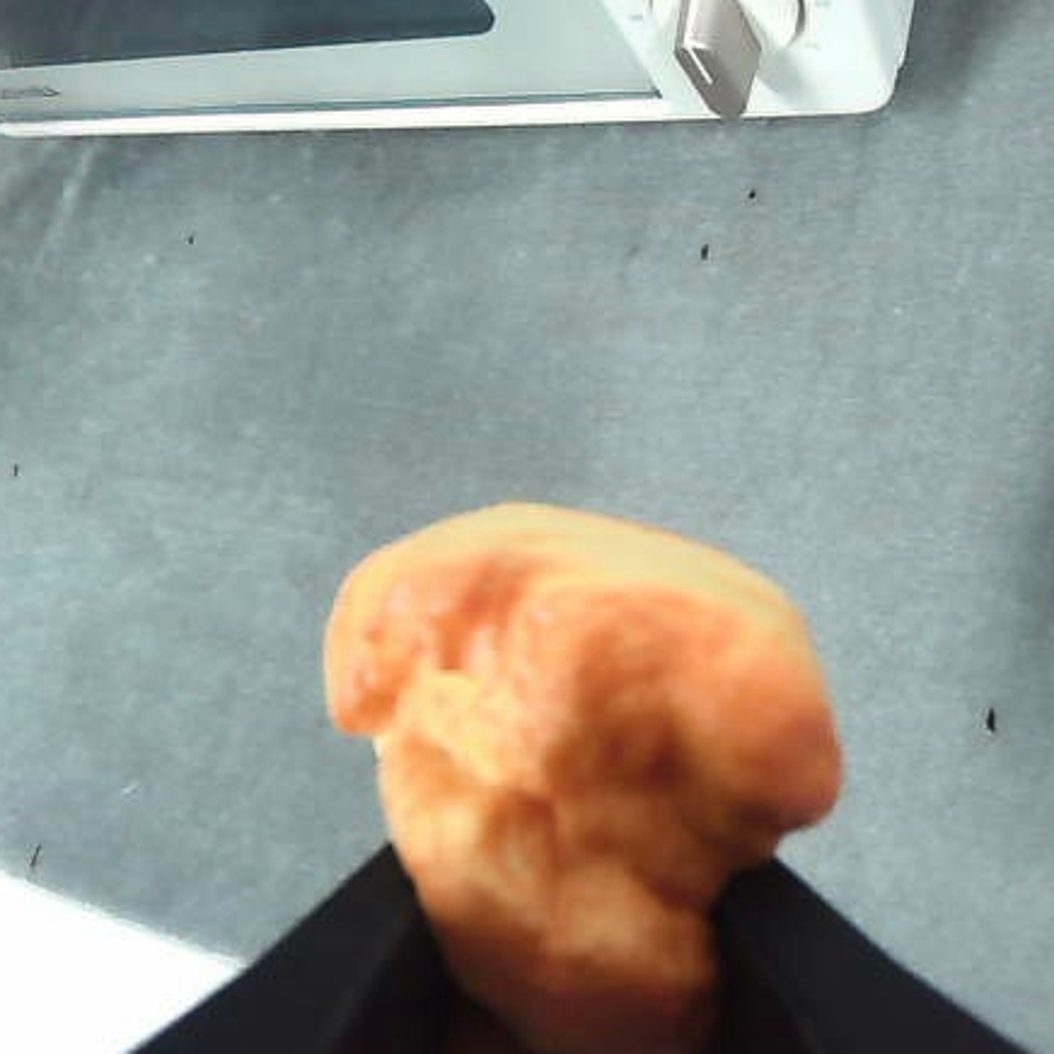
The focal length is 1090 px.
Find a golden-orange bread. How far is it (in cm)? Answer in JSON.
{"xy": [581, 719], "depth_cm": 8.6}
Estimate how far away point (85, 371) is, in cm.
45.1
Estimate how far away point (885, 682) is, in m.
0.30
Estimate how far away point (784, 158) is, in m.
0.34
